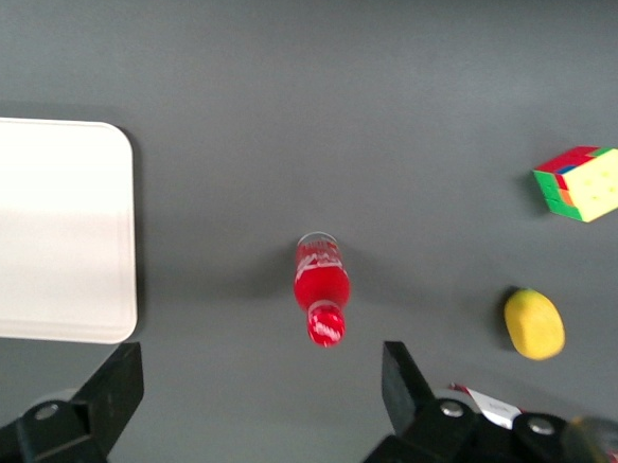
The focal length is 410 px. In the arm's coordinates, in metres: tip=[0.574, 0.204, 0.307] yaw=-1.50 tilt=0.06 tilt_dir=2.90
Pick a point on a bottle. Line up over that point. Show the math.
Bottle: at (322, 282)
Spot straight below the gripper: (281, 203)
Offset right in the picture ≈ 0.038 m
Offset up in the picture ≈ -0.047 m
Picture right, in the arm's axes = (cos(yaw), sin(yaw)) = (cos(-1.50), sin(-1.50)) = (0.071, -0.997)
Picture up, in the arm's axes = (-sin(yaw), cos(yaw)) = (0.997, 0.071)
Move = offset right × picture right + offset up × picture up = 0.038 × (0.071, -0.997) + (-0.047) × (0.997, 0.071) = (-0.044, -0.041) m
New position = tip + move = (0.574, 0.204) + (-0.044, -0.041) = (0.530, 0.163) m
Distance to move = √((-0.044)² + (-0.041)²) = 0.060 m
Already lined up (within 0.02 m)? 0.060 ≥ 0.02, so no
